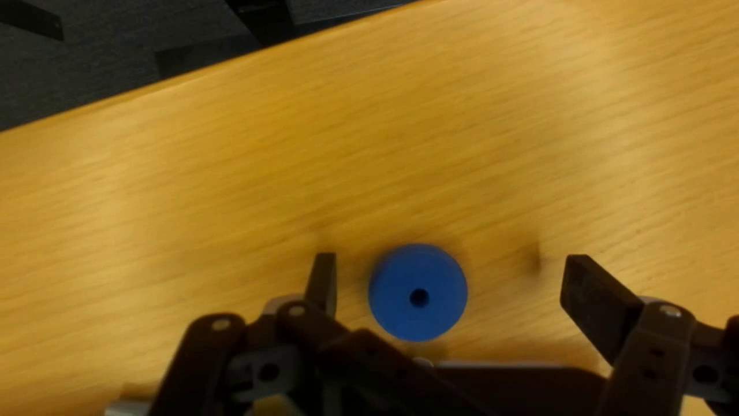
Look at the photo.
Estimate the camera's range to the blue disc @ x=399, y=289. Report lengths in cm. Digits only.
16
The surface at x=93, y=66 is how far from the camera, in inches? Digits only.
37
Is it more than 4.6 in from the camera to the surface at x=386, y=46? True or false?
true
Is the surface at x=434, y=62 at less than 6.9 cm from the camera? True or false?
false
